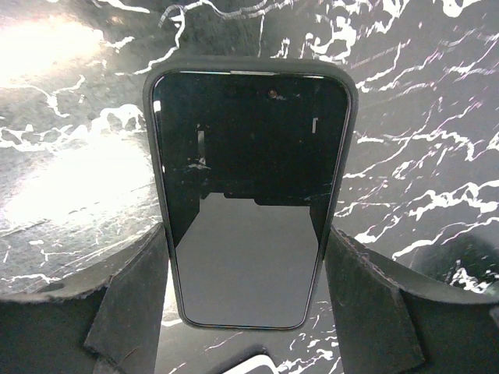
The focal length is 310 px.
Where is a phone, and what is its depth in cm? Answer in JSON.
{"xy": [250, 134], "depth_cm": 11.2}
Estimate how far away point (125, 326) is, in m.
0.089
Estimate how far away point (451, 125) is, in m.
0.304
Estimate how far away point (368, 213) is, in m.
0.304
